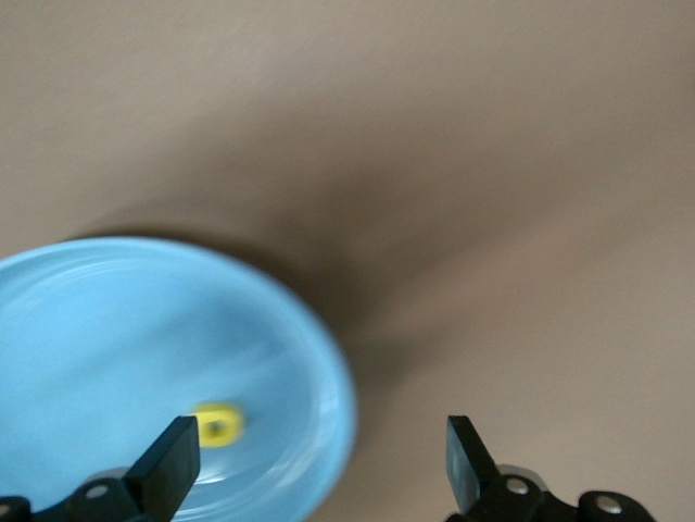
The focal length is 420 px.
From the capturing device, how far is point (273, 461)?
233 millimetres

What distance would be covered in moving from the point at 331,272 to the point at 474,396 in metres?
0.120

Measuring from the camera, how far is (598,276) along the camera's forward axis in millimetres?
237

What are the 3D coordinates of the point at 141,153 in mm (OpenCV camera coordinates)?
(-89, -48, 178)

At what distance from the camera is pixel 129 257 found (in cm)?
17.8

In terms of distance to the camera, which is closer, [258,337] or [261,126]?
[261,126]

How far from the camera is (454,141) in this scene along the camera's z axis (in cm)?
19.8

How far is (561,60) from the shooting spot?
19.2cm

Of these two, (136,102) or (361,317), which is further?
(361,317)

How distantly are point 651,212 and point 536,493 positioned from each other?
0.192m

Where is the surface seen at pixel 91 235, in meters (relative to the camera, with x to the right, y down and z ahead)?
(-0.116, -0.014, 0.187)

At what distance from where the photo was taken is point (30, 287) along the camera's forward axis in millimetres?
179

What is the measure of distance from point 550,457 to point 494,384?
0.263 ft

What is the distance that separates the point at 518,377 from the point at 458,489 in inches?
5.43

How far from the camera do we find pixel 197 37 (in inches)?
6.58

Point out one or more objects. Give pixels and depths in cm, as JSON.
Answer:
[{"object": "blue plate", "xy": [98, 326], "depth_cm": 19.6}]

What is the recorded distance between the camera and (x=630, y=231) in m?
0.230
